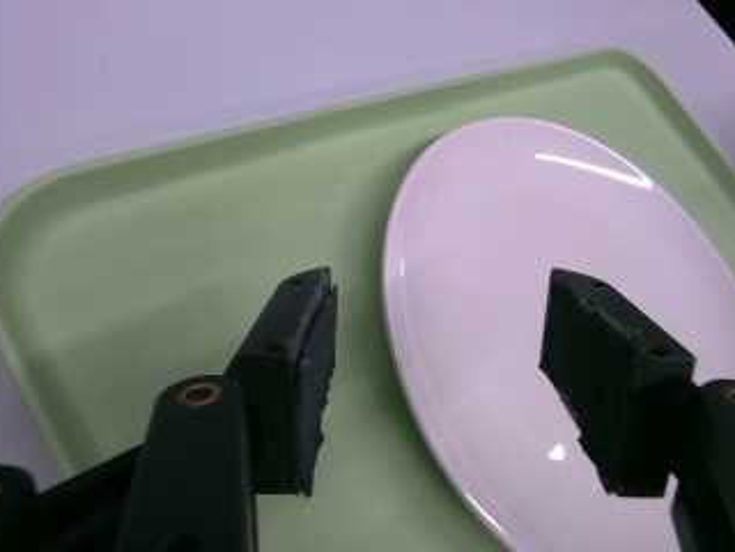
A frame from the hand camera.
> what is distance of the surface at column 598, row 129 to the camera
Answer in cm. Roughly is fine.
29 cm
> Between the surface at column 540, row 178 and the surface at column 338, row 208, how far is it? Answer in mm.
111 mm
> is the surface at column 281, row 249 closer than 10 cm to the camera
no
